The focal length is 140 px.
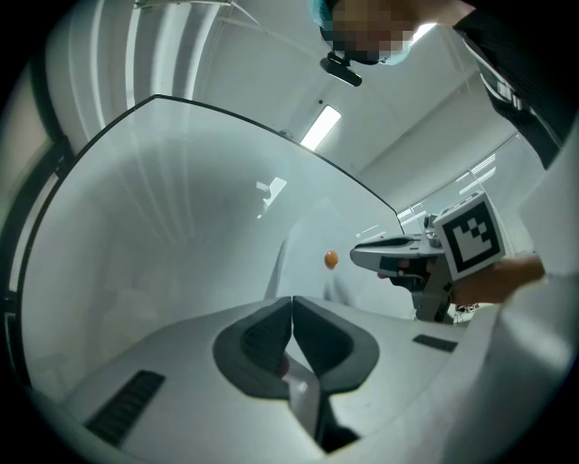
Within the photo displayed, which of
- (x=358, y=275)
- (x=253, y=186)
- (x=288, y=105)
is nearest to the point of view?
(x=253, y=186)

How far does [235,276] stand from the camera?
0.521 ft

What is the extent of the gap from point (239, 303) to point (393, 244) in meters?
0.237

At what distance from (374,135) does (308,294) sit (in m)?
2.599

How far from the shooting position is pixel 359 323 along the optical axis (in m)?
0.062

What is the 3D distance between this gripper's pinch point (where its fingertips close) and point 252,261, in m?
0.091

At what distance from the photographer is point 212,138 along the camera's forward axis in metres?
0.227

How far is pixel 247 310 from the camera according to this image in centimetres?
7.9

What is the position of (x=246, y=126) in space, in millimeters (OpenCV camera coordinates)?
(-118, -275, 301)

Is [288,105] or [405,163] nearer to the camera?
[288,105]

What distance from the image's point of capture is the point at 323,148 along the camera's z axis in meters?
2.004

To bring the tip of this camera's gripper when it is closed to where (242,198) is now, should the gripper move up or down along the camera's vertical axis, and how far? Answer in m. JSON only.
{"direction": "up", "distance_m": 0.106}

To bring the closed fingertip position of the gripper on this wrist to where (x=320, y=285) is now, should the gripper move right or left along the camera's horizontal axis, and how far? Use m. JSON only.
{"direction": "right", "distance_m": 0.042}

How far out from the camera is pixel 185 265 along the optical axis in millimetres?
133

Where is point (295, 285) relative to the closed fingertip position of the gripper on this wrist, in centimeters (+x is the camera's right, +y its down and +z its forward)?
(-0.2, 2.8, 8.5)

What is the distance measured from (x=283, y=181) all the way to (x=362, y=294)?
29.7 centimetres

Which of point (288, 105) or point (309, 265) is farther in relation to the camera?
point (288, 105)

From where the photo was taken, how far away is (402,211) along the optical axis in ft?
5.874

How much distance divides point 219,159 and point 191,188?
0.083 m

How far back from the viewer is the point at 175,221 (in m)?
0.145

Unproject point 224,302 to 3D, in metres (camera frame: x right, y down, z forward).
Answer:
(-0.077, 0.084, 0.140)

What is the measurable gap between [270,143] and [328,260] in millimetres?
316

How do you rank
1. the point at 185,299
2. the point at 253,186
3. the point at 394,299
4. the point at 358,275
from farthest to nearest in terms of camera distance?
the point at 394,299 → the point at 358,275 → the point at 253,186 → the point at 185,299

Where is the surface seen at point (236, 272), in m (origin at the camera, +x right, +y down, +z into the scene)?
(-0.069, 0.053, 0.162)

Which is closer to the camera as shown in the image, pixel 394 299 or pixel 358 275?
pixel 358 275

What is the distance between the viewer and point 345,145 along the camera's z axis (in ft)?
6.389

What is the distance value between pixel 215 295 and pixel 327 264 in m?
0.188
